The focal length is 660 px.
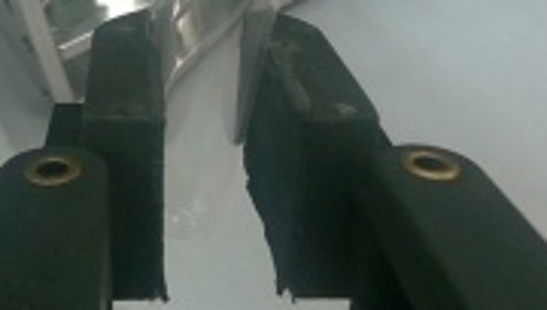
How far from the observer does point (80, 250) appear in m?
0.060

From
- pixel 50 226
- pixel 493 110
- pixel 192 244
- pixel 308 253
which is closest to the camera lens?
pixel 50 226

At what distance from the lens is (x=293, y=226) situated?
84mm

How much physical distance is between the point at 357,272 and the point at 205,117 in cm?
2.7

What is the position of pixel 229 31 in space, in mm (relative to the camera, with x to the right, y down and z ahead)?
(-5, -15, 78)

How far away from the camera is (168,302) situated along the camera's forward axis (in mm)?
209

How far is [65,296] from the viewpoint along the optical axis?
55 millimetres

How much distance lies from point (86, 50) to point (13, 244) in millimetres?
176

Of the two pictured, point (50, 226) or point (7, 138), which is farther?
point (7, 138)

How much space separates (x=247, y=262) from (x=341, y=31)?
0.350ft

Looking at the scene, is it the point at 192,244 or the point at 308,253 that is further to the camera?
the point at 192,244

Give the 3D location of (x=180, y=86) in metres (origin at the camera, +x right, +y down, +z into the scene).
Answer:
(-0.012, -0.009, 0.085)

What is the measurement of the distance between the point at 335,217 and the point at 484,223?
0.77 inches

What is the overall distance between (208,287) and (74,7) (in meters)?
0.102

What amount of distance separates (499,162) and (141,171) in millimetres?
188

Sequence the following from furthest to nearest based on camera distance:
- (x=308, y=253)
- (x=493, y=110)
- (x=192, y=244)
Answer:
(x=493, y=110) > (x=192, y=244) > (x=308, y=253)

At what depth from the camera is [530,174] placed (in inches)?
9.40

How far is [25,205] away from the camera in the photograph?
0.065 metres

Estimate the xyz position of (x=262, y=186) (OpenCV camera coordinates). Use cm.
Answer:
(-0.2, 0.4, 9.3)

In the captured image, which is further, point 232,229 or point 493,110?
point 493,110

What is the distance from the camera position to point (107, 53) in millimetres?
88

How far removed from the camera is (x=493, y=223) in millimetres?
70

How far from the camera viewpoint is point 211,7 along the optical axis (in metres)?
0.074
